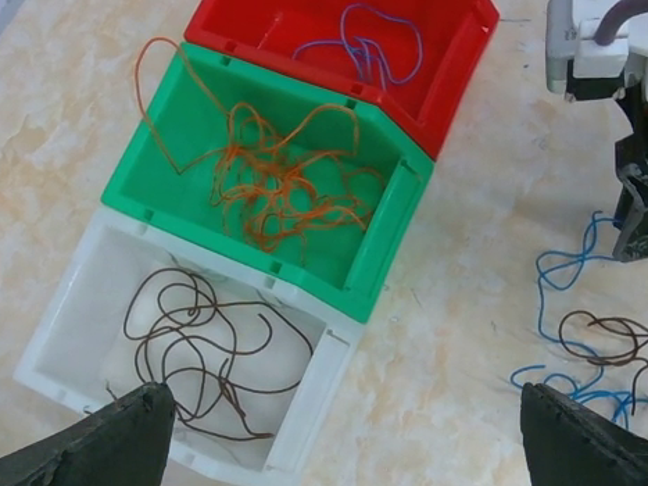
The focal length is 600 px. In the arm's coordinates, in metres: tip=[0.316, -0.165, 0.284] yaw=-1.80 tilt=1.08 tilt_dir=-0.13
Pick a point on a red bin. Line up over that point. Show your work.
Red bin: pixel (258, 24)
Going straight down, the gripper lands at: (413, 430)
Error right in the image ≈ -0.109 m
Error up in the image ≈ 0.302 m
Image right, in the arm's axes = (cos(yaw), sin(yaw)) = (cos(-1.80), sin(-1.80)) = (-0.227, -0.974)
Image up, in the arm's axes = (-sin(yaw), cos(yaw)) = (0.974, -0.227)
Move = error right × image right + error up × image up = -0.109 × (-0.227, -0.974) + 0.302 × (0.974, -0.227) = (0.319, 0.038) m
Target = tip + move = (0.316, -0.165) + (0.319, 0.038) = (0.635, -0.127) m
Distance to move = √(0.319² + 0.038²) = 0.321 m
Lined up before the move (within 0.02 m)? 0.321 ≥ 0.02, so no
